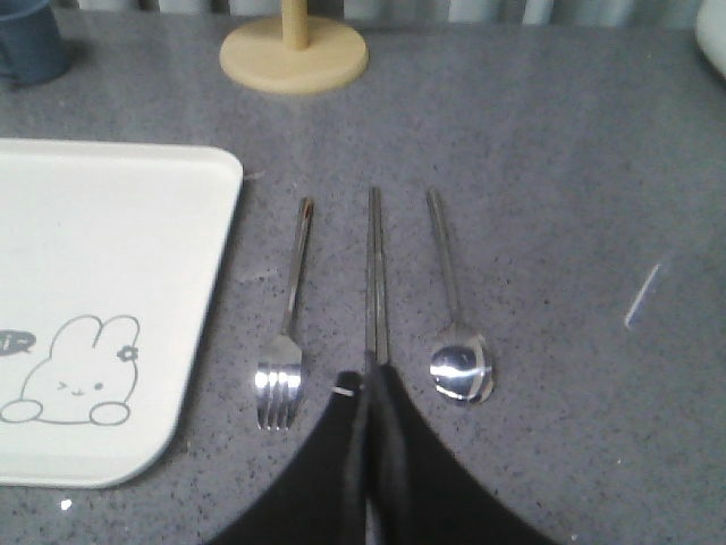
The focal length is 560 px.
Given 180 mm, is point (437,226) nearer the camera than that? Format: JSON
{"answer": false}
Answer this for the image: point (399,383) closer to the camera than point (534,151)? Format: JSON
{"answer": true}
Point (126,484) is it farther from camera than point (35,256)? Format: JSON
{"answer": false}
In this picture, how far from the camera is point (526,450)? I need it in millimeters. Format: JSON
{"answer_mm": 293}
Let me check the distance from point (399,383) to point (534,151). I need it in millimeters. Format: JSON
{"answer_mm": 406}
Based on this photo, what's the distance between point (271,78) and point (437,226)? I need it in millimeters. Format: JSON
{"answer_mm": 234}
